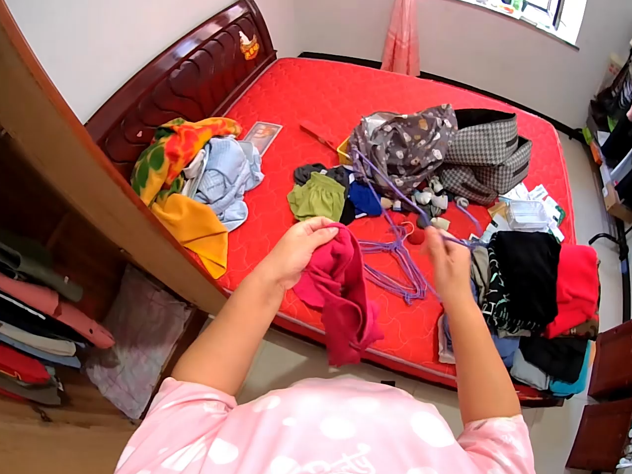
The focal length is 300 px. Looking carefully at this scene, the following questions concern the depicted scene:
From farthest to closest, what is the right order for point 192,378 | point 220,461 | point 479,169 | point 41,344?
point 479,169 > point 41,344 > point 192,378 > point 220,461

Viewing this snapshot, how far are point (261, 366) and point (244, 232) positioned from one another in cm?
88.4

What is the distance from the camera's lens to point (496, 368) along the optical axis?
35.6 centimetres

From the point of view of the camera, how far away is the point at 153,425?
244mm

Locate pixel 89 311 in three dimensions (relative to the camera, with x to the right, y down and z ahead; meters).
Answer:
(-1.115, 0.379, 1.166)

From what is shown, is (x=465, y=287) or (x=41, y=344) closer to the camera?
(x=465, y=287)

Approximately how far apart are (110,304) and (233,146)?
118.4 centimetres

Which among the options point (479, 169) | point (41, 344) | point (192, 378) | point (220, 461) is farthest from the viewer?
point (479, 169)

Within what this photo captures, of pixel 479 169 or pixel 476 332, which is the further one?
pixel 479 169

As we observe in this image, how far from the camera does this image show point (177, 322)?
55.92 inches

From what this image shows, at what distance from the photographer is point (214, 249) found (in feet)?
4.29

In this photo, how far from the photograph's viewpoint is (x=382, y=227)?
1.29 m

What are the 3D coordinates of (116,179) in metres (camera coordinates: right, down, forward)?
(-0.322, -0.095, 0.410)

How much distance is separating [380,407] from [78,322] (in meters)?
1.07

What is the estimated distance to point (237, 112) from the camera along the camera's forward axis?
5.766 feet

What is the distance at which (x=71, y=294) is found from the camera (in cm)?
77.3

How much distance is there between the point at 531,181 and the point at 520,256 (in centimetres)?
92.2

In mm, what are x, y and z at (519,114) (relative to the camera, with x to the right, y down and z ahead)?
(1382, -801, 1573)

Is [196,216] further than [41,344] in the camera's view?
Yes

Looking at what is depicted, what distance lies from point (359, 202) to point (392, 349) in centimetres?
62.7

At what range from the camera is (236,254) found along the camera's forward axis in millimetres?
1321

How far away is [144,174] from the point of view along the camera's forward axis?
3.807 ft

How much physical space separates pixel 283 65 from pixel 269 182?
1087 mm
